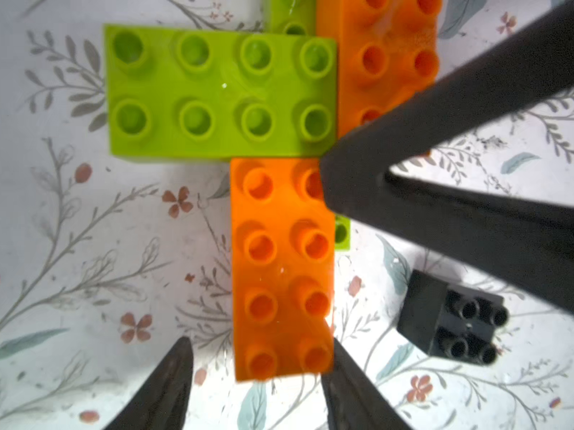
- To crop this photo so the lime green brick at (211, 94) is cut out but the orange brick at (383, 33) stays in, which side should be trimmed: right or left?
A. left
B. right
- A.
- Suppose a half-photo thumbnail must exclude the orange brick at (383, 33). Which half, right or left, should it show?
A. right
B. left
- B.
